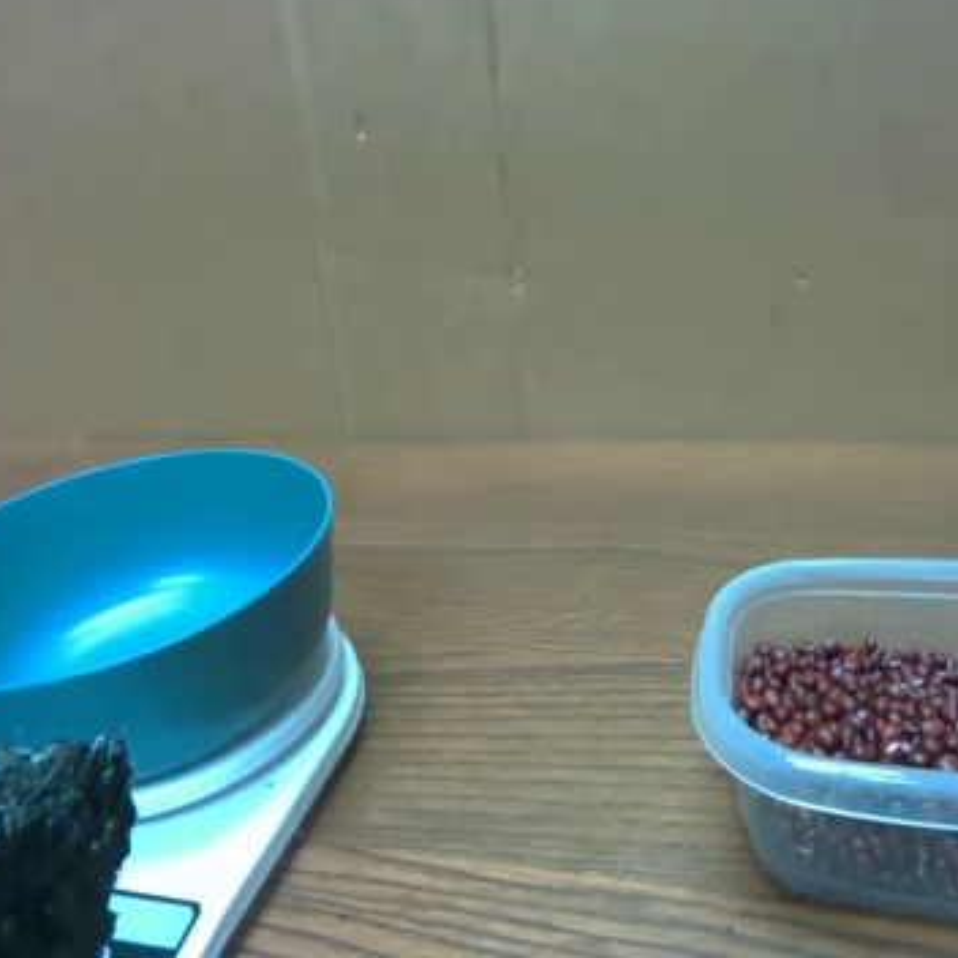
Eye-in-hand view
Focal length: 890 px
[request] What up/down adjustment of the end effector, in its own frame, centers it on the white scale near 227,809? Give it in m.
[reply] In the end effector's frame, the vertical correction needed to align with the white scale near 227,809 is 0.171 m down.
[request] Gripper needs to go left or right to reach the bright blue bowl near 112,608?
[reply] It's left for the bright blue bowl near 112,608.
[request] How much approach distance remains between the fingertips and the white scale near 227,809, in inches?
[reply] Around 6.4 in to go.
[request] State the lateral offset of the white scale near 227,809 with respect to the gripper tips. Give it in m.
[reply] About 0.123 m to the left.
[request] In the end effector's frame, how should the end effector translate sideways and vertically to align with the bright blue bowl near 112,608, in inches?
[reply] Move 8.1 in to the left and 6.0 in down.
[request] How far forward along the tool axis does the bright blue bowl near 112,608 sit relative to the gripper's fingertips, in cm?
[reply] 25.9 cm from the fingertips.
